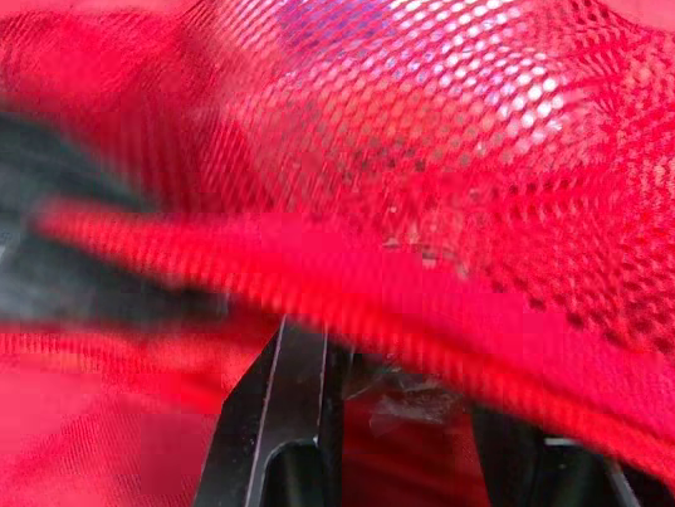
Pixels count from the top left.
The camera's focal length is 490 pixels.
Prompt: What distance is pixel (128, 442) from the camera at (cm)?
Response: Close to 9.2 centimetres.

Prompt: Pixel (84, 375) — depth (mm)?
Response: Close to 99 millimetres.

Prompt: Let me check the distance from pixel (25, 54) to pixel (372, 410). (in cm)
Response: About 14.1 centimetres, straight-line.

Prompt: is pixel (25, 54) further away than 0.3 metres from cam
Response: No.

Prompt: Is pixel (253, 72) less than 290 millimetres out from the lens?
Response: Yes.

